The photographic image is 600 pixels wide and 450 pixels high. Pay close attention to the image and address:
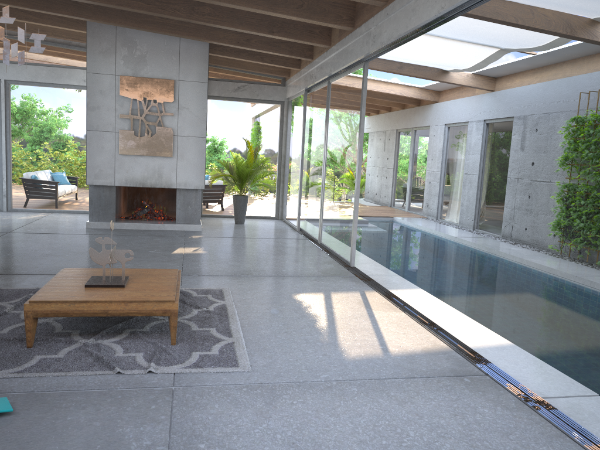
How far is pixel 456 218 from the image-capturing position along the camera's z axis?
1270cm

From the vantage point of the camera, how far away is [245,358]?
145 inches

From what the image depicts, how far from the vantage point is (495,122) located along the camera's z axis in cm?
1116

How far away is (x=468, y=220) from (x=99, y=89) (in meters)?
8.27

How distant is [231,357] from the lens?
3.70 meters

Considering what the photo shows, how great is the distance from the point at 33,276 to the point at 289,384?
3.70 m

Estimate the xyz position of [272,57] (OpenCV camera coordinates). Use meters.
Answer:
(-0.53, -3.20, 9.90)

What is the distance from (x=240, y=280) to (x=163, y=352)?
233cm

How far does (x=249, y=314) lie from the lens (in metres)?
4.76

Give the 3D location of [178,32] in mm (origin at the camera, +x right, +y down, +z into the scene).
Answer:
(-1987, -3146, 8494)

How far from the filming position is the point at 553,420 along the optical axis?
303 centimetres

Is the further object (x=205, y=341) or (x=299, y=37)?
(x=299, y=37)

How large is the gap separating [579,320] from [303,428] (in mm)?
3836

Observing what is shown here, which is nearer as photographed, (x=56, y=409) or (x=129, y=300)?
(x=56, y=409)

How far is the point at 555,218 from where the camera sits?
9.17m

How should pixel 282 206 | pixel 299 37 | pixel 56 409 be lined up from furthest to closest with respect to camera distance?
pixel 282 206, pixel 299 37, pixel 56 409

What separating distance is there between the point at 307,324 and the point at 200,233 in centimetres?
516

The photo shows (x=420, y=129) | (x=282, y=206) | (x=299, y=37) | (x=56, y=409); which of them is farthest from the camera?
(x=420, y=129)

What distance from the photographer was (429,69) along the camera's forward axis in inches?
430

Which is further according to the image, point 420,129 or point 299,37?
point 420,129

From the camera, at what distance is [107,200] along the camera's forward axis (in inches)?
367

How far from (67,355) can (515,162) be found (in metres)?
9.22

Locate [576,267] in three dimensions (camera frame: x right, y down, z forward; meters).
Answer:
(4.23, 0.65, 7.94)
